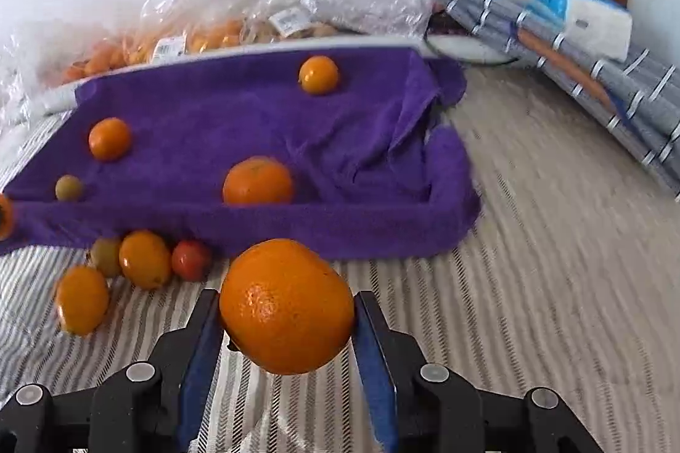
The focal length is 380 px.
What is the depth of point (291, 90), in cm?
33.3
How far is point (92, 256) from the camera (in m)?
0.210
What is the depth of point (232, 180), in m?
0.218
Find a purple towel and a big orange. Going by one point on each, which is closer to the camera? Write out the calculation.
Purple towel: at (377, 191), depth ≈ 22.2 cm
Big orange: at (285, 306), depth ≈ 9.9 cm
Comparison: 9.9 < 22.2
Answer: big orange
